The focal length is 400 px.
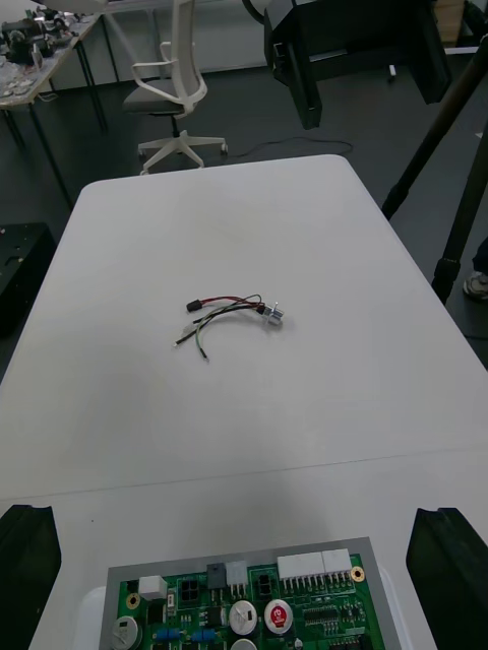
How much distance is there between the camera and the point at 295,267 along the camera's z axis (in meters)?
0.767

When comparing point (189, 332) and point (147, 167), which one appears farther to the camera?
point (147, 167)

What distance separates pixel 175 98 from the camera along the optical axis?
2.366 metres

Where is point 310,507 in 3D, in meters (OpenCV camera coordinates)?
(0.083, 0.208, 0.456)

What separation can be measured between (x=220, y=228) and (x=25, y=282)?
130.5 centimetres

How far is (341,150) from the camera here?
289.0 centimetres

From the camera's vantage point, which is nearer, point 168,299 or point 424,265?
point 168,299

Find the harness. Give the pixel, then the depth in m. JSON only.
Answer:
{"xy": [272, 315], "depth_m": 0.659}

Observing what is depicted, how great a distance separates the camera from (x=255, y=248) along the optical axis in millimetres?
821

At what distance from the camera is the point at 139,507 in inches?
18.57

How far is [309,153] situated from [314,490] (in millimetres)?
2843

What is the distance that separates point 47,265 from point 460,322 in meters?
1.930

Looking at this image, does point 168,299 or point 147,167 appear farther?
point 147,167

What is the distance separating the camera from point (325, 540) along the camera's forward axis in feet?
1.408

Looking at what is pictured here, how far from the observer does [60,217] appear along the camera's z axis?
240.2cm

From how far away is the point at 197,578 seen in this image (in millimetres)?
278

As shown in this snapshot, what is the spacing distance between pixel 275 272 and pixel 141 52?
426.7 cm

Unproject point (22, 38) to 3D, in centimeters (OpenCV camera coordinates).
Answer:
(-128.2, -171.8, 235.3)
